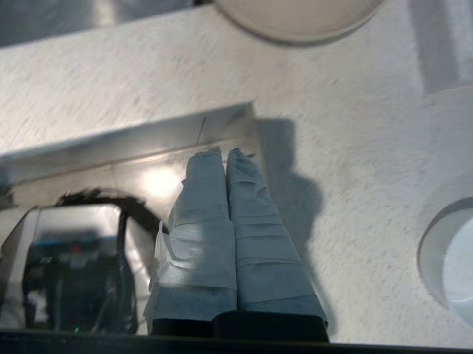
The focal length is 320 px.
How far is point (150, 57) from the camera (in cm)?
30.9
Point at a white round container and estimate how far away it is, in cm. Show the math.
Location: (462, 247)
Edges: (461, 210), (461, 320)
Apparent span = 320 - 210 = 110 px
Real span ≈ 10.1 cm
Distance = focal length * real span / apparent span = 320 * 10.1 / 110 = 29.4 cm
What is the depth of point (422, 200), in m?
0.314
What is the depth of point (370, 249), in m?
0.313
